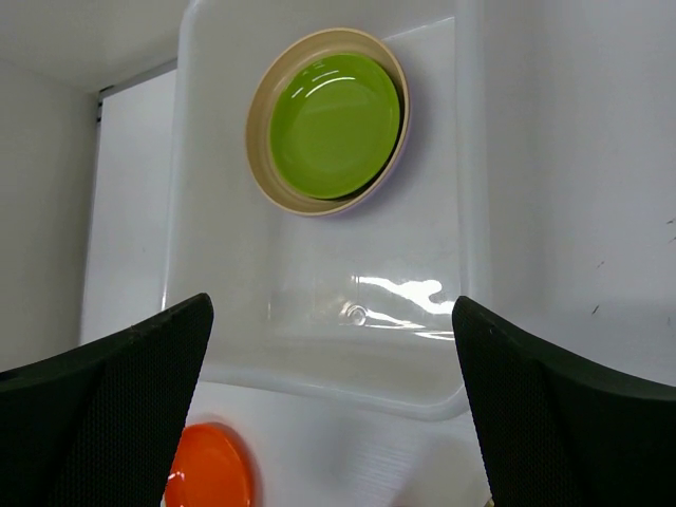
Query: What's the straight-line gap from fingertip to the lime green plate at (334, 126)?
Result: 12.7 inches
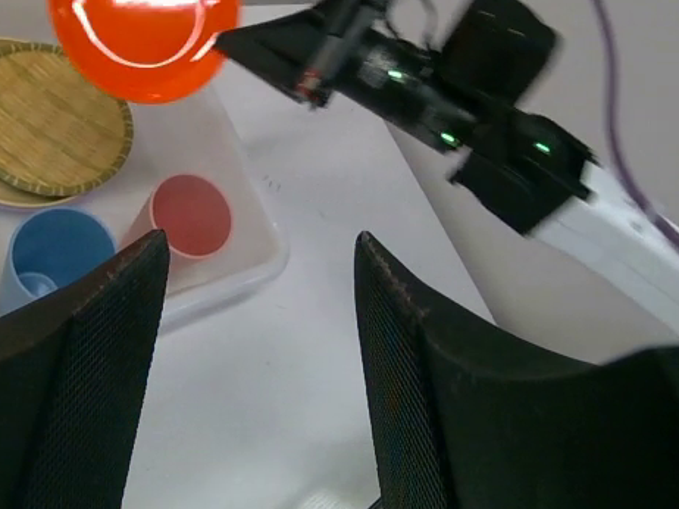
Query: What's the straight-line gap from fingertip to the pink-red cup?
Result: 17.0 inches
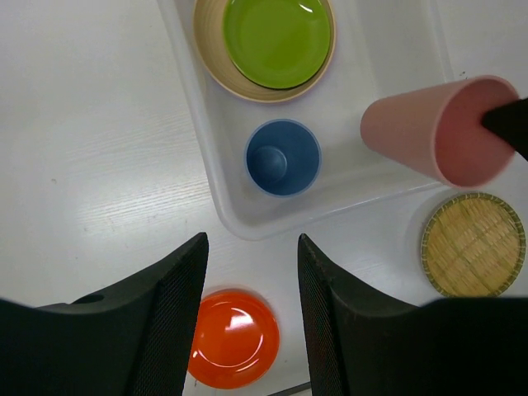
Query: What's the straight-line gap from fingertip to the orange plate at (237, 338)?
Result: 15.8 inches
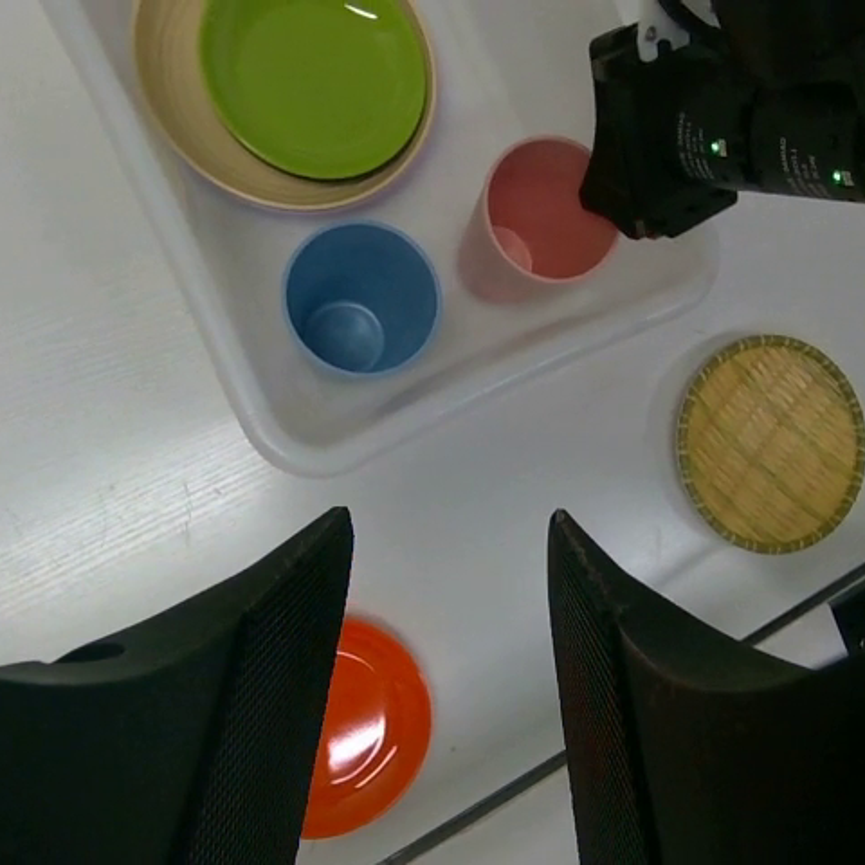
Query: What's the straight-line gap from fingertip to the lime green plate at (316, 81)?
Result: 17.1 inches
